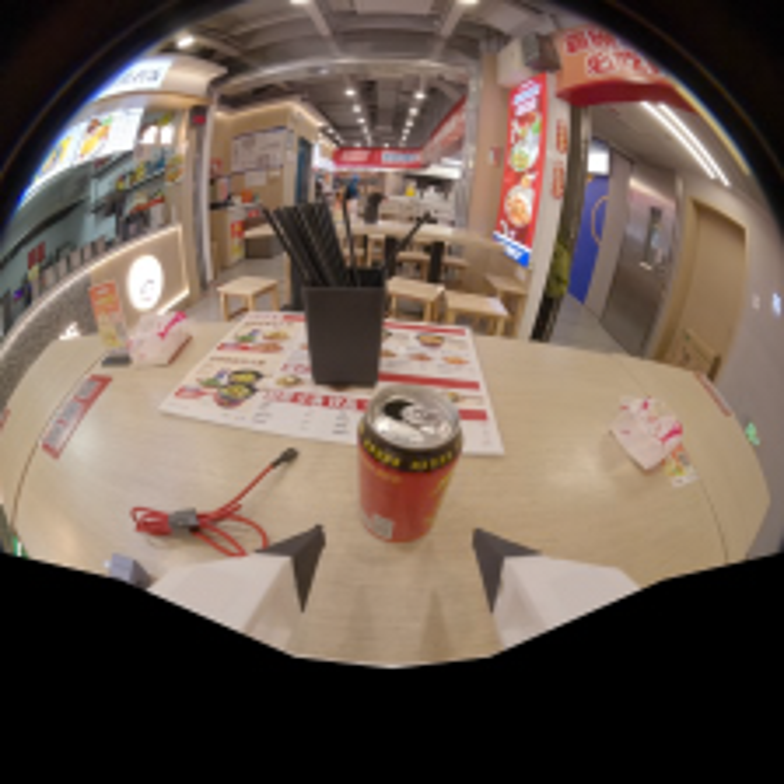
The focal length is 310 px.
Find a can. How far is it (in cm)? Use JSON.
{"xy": [407, 463], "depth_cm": 16.0}
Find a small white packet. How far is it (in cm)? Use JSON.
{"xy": [645, 432], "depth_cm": 28.9}
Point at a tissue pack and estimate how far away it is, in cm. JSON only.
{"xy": [162, 337], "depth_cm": 36.5}
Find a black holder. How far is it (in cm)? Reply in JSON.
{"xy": [344, 334], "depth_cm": 32.7}
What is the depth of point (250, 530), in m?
0.214
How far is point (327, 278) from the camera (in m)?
0.323
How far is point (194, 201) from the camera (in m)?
2.143
